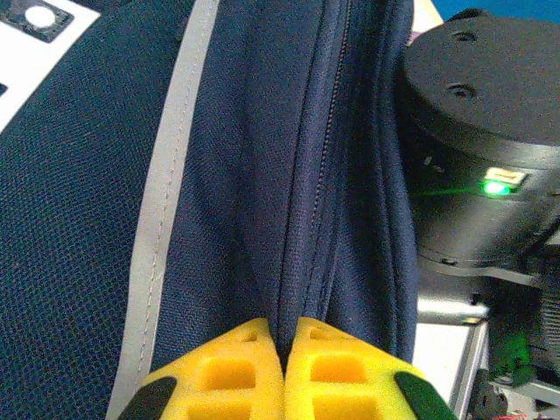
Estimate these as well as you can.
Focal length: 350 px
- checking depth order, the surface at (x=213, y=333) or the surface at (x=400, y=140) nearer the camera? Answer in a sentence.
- It looks like the surface at (x=400, y=140) is nearer.
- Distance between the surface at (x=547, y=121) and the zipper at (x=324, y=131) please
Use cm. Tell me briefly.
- Around 5.0 centimeters.
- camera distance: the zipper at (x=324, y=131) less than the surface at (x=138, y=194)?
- yes
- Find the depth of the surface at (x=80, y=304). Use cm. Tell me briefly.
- Estimated at 13.1 centimeters.
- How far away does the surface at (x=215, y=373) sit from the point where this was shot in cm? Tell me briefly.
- 7.0 centimeters from the camera.
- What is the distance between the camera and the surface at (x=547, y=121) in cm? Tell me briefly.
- Around 7.7 centimeters.
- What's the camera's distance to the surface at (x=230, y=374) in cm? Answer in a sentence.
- That's 7.2 centimeters.
